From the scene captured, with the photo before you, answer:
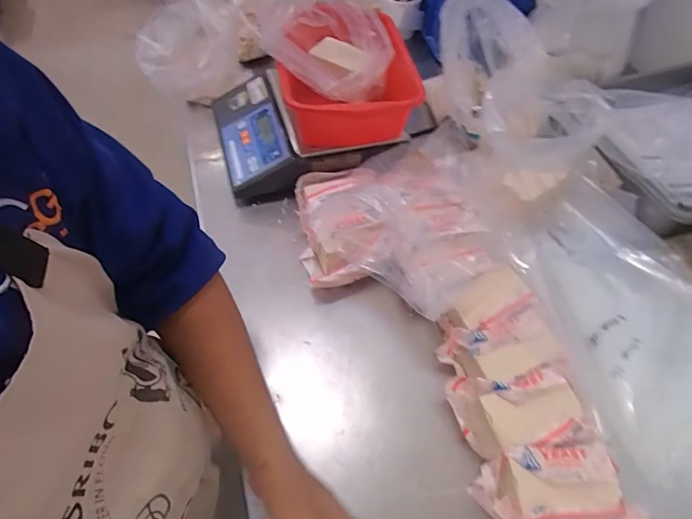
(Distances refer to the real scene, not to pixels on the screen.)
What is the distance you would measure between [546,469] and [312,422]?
282 mm

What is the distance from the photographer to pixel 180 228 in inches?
15.95

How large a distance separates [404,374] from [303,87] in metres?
0.481

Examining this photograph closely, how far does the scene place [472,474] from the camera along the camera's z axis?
1.743 feet

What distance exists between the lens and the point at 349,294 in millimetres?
666

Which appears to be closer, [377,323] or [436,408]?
[436,408]

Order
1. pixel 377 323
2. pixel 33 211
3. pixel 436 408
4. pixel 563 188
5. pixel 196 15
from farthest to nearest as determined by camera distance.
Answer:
pixel 196 15
pixel 563 188
pixel 377 323
pixel 436 408
pixel 33 211

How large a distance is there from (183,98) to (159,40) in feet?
0.469

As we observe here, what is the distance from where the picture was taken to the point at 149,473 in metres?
0.297

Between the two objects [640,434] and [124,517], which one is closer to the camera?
[124,517]

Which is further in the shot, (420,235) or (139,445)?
(420,235)

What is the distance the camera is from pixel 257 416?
40.2 cm

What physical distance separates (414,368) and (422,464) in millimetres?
125

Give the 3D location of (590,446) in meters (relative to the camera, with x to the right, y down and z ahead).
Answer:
(0.282, 0.215, 0.488)

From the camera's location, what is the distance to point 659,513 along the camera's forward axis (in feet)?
1.769

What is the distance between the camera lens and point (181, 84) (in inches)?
34.72

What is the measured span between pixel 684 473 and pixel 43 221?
0.749 meters

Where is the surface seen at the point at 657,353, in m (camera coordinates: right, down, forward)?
(0.444, 0.134, 0.603)

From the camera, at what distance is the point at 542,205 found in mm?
750

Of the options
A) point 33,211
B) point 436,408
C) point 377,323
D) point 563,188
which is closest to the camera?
point 33,211

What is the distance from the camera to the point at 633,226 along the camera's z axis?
2.375 ft

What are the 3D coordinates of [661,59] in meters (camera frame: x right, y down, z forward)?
(0.688, -0.435, 0.922)

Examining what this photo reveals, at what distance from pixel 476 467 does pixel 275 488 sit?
277 mm
